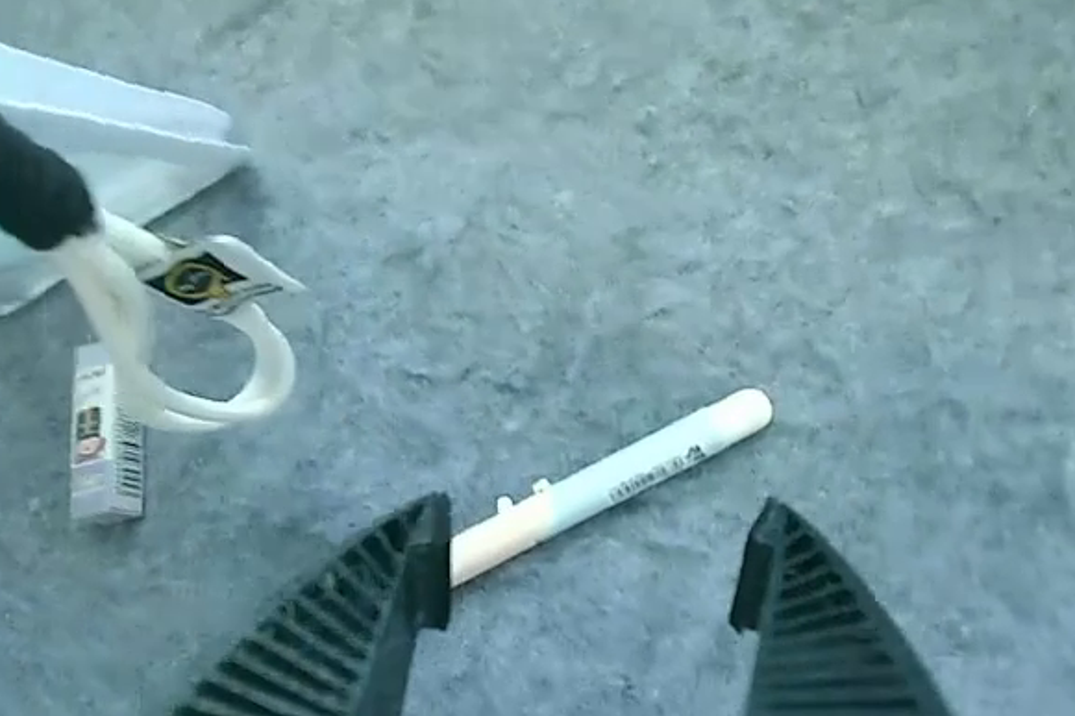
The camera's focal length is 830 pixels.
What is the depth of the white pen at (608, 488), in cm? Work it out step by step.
True span ≈ 1.2 cm
Opposite edges: (595, 462), (616, 504)
Span in the image = √((616 − 595)² + (504 − 462)²) = 47 px
Depth = focal length × true span ÷ span in the image = 830 × 1.2 ÷ 47 = 21.2 cm
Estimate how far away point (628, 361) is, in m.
0.23
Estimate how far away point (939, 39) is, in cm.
23.3
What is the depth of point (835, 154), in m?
0.23
